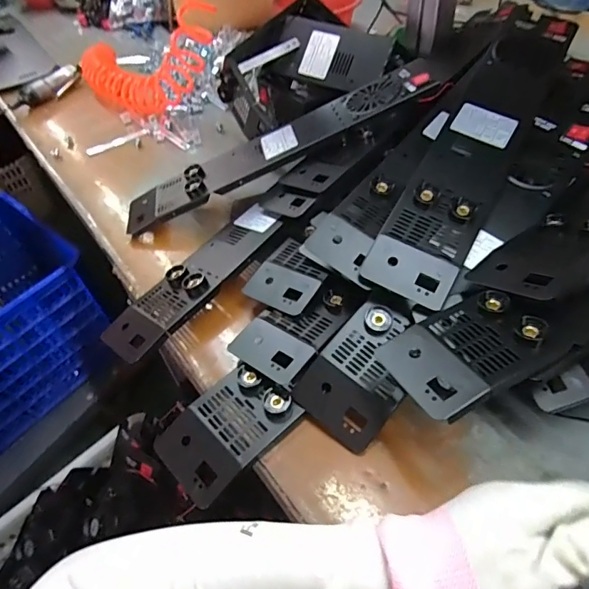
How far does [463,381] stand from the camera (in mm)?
391

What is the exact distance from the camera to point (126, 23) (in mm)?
1365

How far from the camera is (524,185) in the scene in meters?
0.569

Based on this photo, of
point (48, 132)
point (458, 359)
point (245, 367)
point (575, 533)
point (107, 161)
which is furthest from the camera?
point (48, 132)

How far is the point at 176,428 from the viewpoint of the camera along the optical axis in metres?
0.501

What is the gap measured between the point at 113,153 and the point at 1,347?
0.510m

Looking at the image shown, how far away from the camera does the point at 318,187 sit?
61.7 cm

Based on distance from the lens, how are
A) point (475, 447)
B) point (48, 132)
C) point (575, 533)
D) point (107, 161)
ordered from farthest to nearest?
point (48, 132)
point (107, 161)
point (475, 447)
point (575, 533)

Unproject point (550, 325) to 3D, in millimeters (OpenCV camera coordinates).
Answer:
(227, 28, 413)

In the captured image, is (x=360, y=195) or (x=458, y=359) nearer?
(x=458, y=359)

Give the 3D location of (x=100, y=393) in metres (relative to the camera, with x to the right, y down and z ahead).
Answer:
(-0.539, 0.276, 1.291)

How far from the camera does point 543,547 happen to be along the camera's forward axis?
232mm

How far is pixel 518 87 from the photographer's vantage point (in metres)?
0.619

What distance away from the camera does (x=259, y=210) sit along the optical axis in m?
0.678

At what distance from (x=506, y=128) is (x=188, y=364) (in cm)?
49.0

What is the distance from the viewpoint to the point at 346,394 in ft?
1.599

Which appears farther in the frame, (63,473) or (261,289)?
(63,473)

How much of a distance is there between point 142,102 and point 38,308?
0.518 metres

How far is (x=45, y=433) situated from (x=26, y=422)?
5.4cm

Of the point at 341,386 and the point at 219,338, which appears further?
the point at 219,338

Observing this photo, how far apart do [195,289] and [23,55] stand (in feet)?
3.900

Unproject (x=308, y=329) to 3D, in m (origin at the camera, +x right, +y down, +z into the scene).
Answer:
(0.016, 0.040, 0.532)

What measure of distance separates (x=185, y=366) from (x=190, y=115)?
0.621 metres
